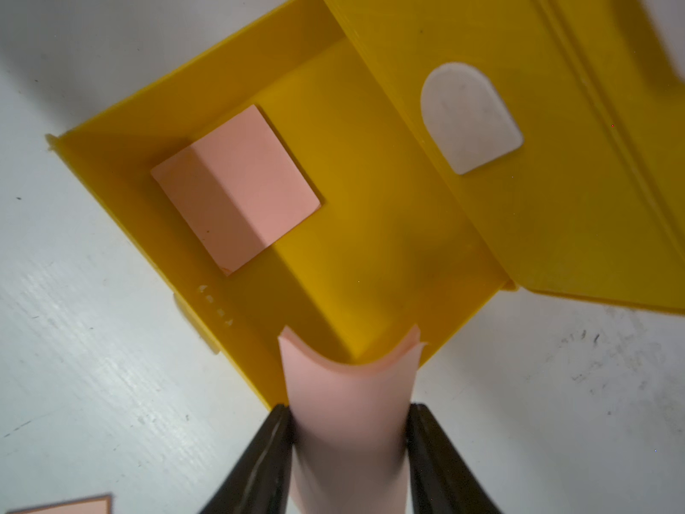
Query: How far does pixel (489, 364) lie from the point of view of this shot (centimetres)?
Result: 24.5 cm
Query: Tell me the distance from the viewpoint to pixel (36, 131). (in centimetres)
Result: 16.7 cm
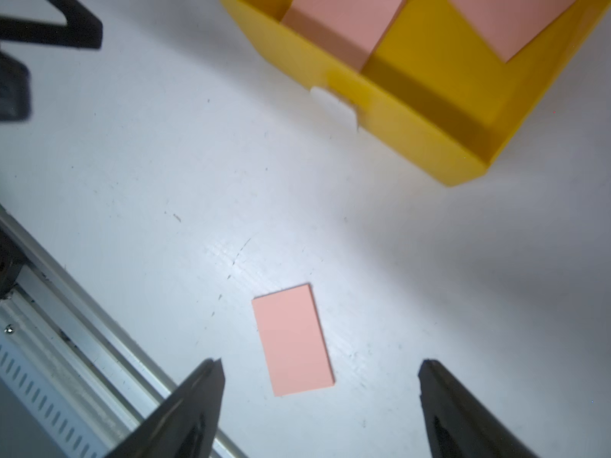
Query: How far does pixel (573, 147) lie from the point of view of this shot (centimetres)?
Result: 16.3 cm
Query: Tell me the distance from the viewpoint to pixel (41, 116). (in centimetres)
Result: 27.5 cm
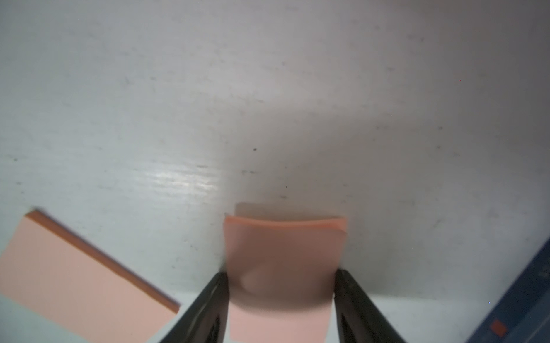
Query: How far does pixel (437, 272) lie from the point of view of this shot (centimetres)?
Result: 8.5 cm
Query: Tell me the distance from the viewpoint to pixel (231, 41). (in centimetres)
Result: 5.3 cm
